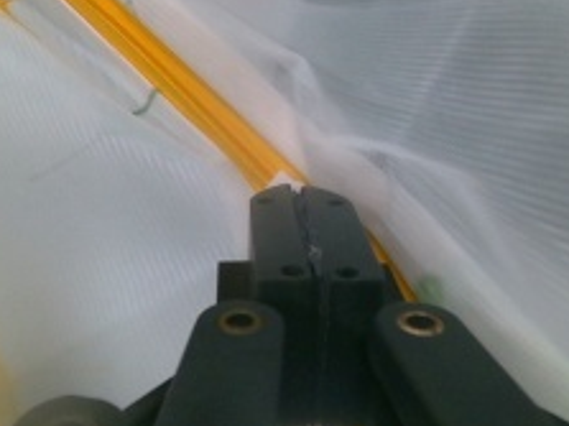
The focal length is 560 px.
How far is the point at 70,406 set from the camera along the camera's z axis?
0.189 ft

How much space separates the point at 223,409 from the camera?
56 millimetres

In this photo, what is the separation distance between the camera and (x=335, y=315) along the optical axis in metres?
0.077

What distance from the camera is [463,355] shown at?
0.063 m

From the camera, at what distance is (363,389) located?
76 mm

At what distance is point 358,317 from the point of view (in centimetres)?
7.7

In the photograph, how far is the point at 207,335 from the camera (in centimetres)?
6.8

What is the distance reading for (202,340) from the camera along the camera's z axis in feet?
0.219

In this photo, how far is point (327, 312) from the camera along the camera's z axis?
77mm
